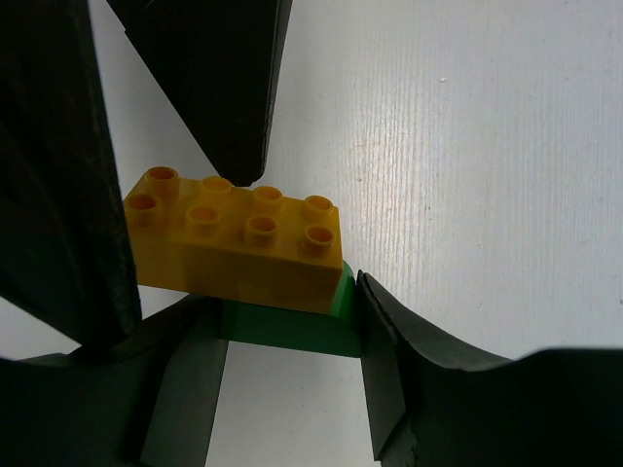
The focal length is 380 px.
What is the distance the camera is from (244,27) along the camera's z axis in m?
0.10

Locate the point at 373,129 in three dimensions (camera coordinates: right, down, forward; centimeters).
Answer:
(4.4, -7.8, 27.0)

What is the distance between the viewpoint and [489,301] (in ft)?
0.92

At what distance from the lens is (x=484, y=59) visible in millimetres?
263

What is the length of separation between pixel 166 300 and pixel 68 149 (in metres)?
0.26

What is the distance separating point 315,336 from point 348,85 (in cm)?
20.3

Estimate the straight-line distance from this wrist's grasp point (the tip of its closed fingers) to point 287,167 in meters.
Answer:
0.14

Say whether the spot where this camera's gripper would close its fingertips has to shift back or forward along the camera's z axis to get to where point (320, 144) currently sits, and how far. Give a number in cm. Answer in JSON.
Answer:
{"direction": "forward", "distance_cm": 12.2}

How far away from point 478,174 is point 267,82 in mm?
212

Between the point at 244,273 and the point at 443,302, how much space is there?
0.21 metres

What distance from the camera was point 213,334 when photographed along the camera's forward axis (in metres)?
0.12

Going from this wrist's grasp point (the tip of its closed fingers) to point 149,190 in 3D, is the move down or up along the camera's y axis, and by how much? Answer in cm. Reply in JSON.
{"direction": "up", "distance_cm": 3.1}

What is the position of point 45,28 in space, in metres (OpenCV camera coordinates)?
(-0.028, -0.022, 0.040)

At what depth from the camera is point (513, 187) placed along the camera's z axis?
0.27 meters

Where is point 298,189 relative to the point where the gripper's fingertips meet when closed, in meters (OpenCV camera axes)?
(-0.003, -0.053, 0.126)

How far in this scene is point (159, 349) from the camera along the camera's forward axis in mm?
79

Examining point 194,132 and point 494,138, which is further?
point 494,138

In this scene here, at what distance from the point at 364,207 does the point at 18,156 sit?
241mm

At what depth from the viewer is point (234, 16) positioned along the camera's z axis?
3.82 inches

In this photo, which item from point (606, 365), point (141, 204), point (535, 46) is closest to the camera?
point (606, 365)

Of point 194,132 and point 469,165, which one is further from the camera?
point 469,165

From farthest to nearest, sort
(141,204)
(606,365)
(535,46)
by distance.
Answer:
1. (535,46)
2. (141,204)
3. (606,365)

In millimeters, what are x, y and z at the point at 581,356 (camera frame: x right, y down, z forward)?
(24, 11, 34)

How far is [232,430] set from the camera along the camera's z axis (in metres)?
0.29

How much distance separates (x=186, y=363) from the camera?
95mm

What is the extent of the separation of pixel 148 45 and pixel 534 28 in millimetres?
268
